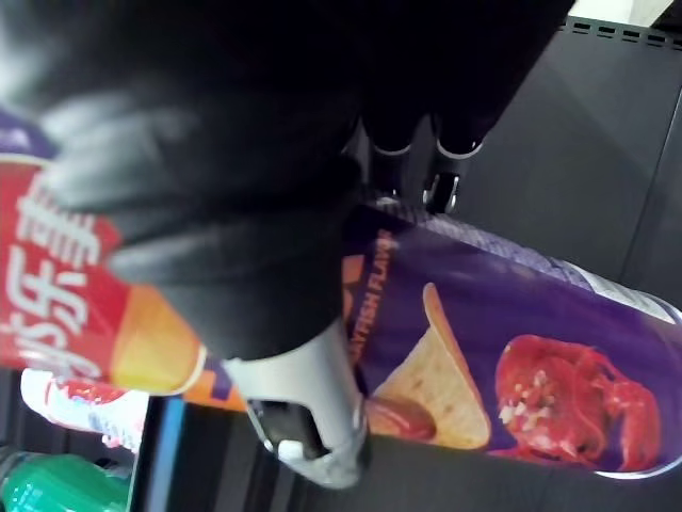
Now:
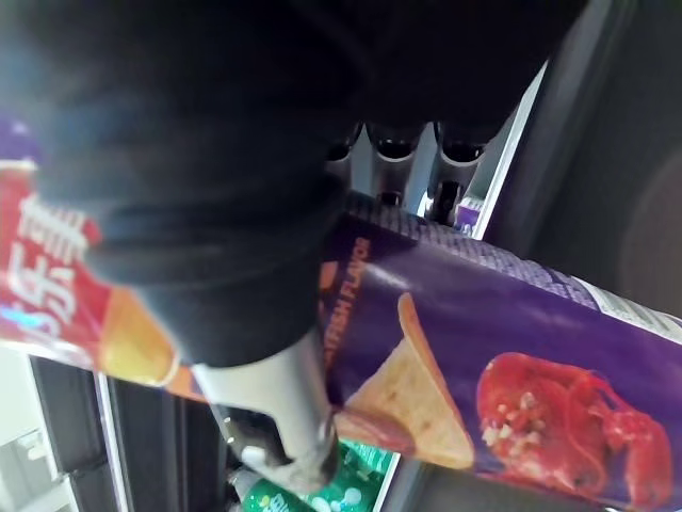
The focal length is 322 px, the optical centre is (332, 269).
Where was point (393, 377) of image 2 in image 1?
moved
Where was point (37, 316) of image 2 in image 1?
moved
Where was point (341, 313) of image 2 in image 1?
moved
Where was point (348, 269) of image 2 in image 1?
moved
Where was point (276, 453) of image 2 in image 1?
on the gripper
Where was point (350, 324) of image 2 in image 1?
moved
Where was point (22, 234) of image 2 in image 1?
moved
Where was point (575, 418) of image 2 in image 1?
moved
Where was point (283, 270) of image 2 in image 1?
on the gripper
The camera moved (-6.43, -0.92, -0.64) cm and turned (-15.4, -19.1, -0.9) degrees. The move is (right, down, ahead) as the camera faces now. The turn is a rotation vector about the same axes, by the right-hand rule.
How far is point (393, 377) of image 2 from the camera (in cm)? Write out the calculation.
Same point in image 1: it moved, so can't triangulate
Estimated depth ≈ 9.4 cm
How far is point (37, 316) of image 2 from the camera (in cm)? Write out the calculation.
Same point in image 1: it moved, so can't triangulate
Estimated depth ≈ 8.5 cm
